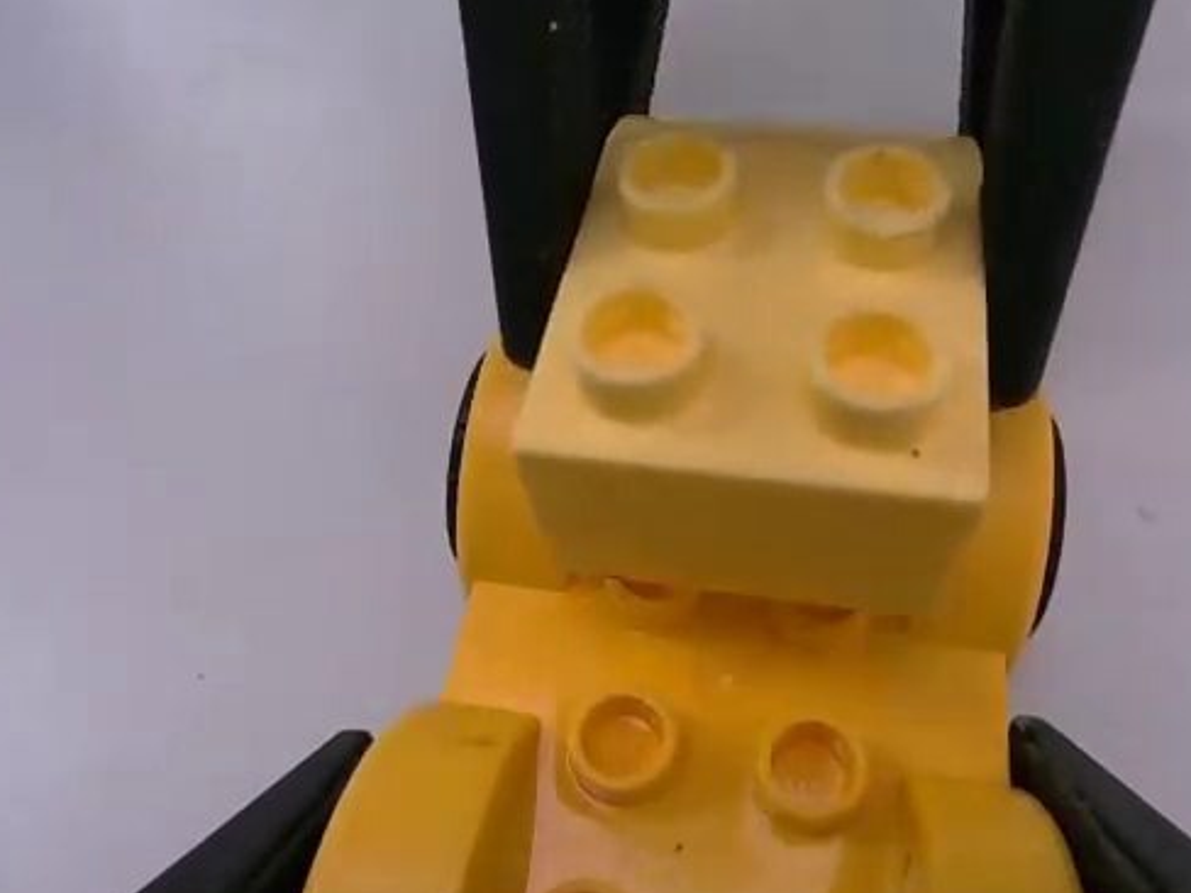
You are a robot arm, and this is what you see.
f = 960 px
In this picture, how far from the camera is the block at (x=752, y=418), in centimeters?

7.0 cm.

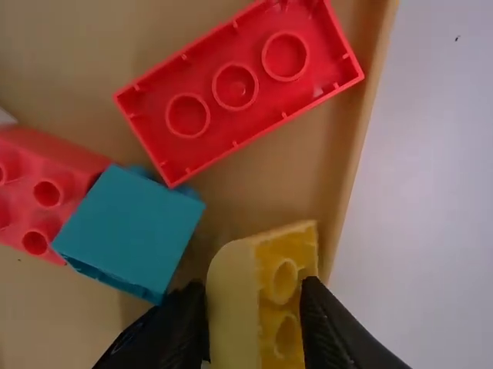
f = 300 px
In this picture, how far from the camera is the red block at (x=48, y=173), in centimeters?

8.5 cm.

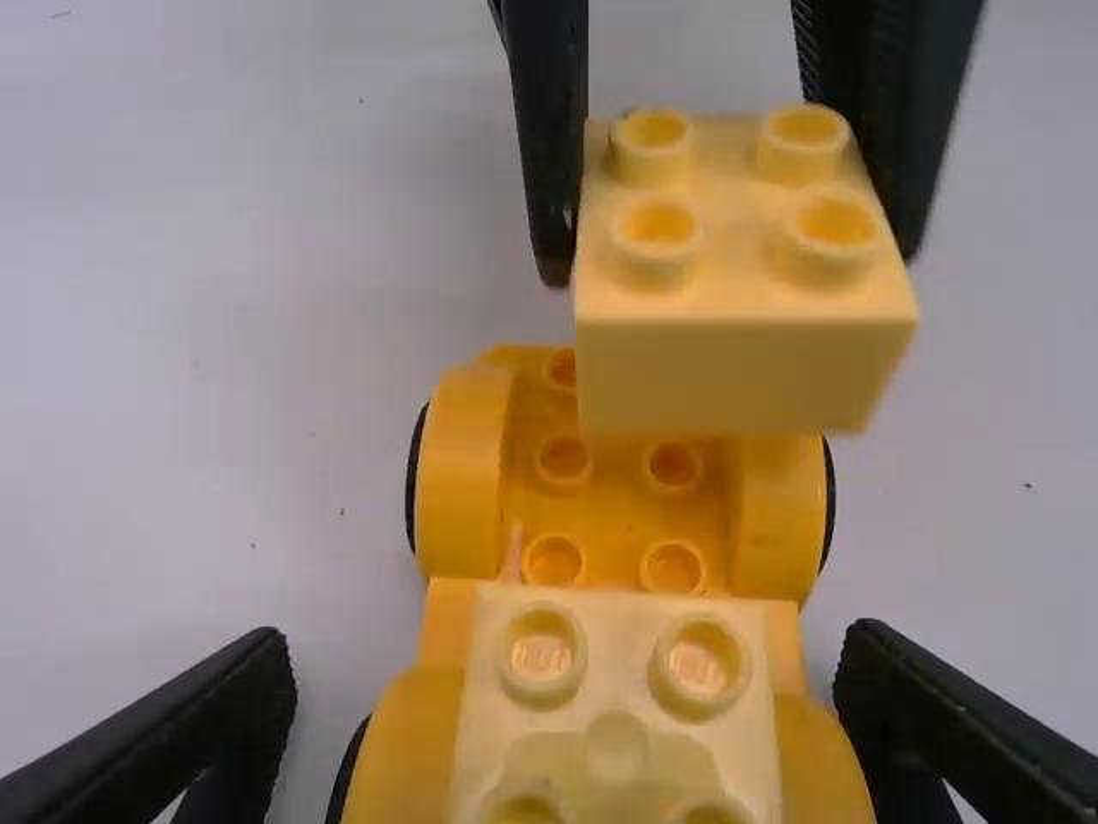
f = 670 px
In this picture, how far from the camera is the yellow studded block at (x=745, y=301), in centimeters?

6.3 cm.

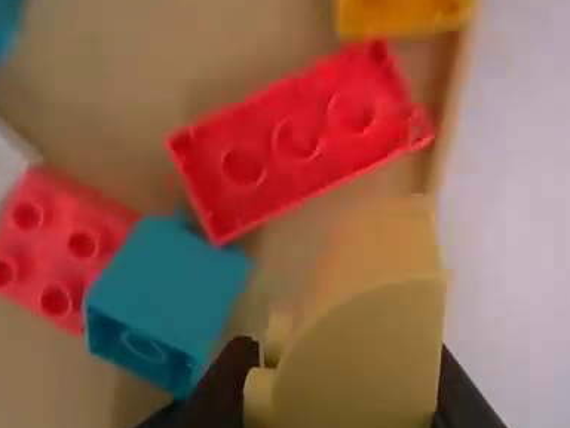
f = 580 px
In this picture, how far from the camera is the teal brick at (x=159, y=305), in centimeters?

13.9 cm.

